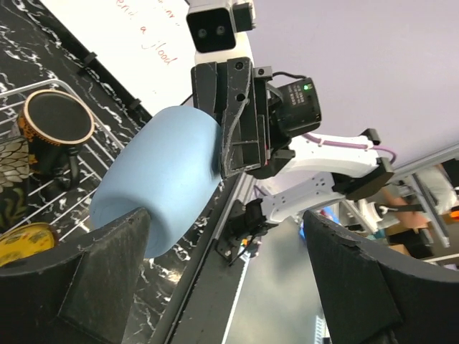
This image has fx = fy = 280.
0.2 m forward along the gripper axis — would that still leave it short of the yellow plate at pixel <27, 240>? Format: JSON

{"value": false}

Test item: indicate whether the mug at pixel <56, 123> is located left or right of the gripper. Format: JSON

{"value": "left"}

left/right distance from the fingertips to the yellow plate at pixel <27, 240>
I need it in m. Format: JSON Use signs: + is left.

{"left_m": 0.276}

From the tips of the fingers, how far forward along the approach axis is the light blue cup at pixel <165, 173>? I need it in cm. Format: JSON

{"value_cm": 2.4}

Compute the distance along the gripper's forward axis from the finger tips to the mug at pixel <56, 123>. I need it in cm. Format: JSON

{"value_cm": 25.8}

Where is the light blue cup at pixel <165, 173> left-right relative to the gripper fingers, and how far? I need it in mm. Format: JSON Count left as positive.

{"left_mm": 36}

